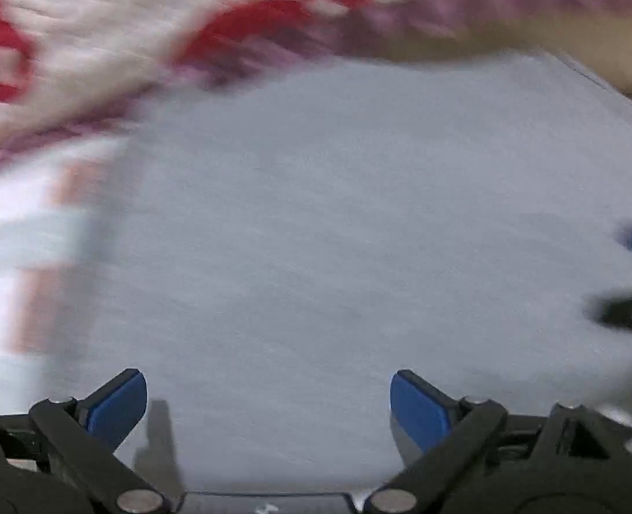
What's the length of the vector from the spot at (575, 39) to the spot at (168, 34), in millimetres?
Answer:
about 429mm
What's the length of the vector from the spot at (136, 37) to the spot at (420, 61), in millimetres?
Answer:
about 266mm
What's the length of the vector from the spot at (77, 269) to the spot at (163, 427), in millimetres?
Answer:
about 133mm
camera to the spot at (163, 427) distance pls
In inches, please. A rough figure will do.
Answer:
about 7in
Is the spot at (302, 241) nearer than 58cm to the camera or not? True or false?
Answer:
true
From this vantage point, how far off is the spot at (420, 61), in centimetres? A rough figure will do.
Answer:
about 39cm
